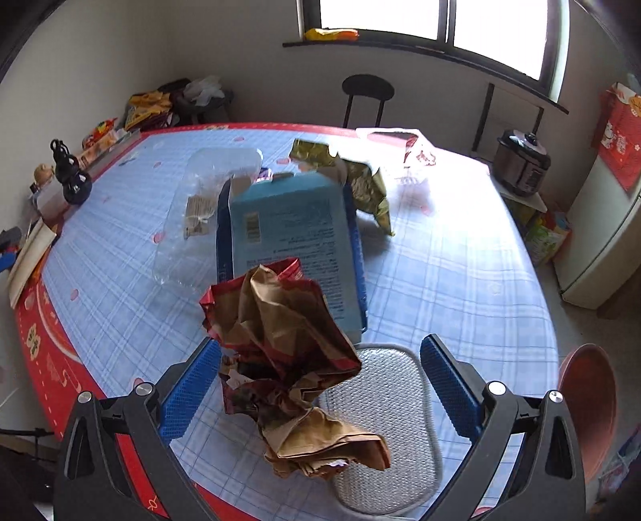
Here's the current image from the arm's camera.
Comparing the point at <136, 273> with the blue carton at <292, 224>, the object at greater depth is the point at <136, 273>.
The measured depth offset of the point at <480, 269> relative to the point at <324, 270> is 1.9 in.
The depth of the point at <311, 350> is 5.6 in.
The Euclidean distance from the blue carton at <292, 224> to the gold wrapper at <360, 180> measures 3.0 in.
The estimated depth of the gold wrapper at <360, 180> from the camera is 8.7 in.
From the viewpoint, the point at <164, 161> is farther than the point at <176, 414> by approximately 17.0 in.
